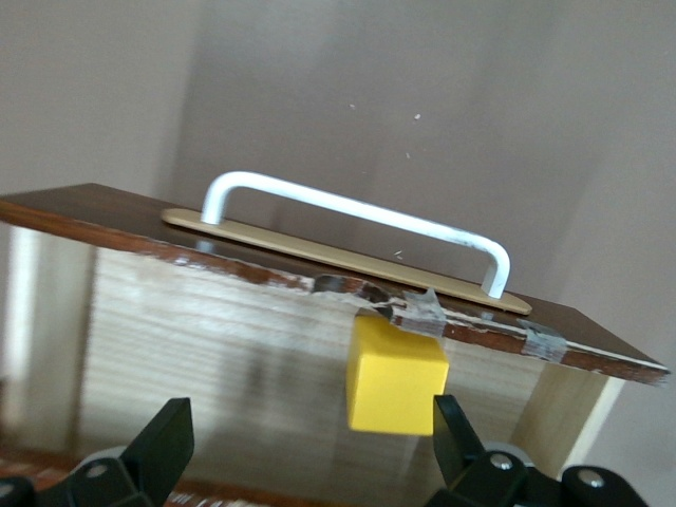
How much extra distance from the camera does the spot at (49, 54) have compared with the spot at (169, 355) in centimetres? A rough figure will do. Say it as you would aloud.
six centimetres

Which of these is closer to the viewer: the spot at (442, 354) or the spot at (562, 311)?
the spot at (442, 354)

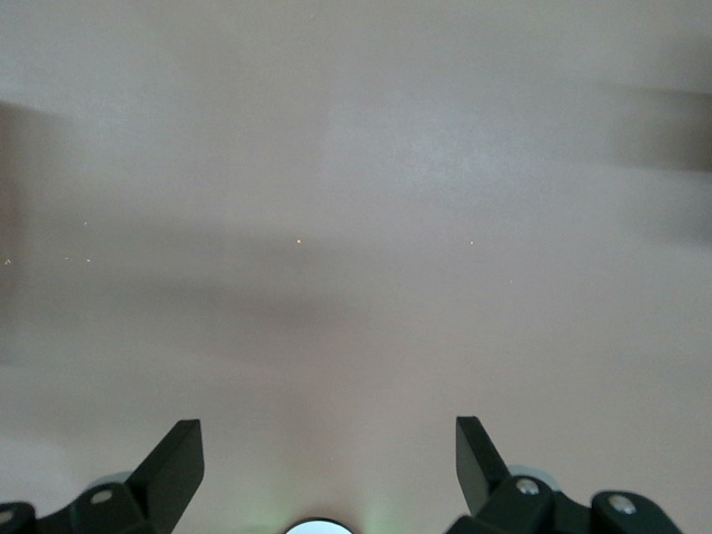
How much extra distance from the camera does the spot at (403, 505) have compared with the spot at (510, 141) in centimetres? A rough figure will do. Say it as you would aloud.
twelve centimetres

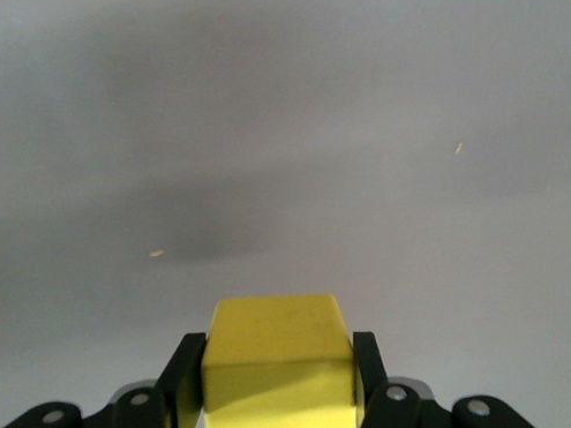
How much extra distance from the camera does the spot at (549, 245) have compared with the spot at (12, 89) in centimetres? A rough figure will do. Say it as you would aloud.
five centimetres

